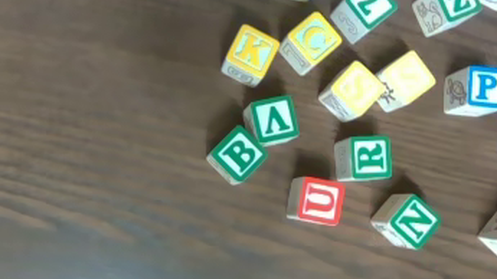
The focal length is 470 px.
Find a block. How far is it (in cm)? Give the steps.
Location: (249, 58)
Opposite edges: (237, 81), (261, 34)
Size in pixels = √((261 - 237)² + (81 - 34)²) = 53 px
Actual size ≈ 3.7 cm
Distance from the camera = focal length × actual size / size in pixels = 470 × 3.7 / 53 = 32.8 cm
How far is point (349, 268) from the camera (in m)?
0.358
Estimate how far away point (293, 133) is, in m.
0.329
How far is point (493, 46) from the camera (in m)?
0.375
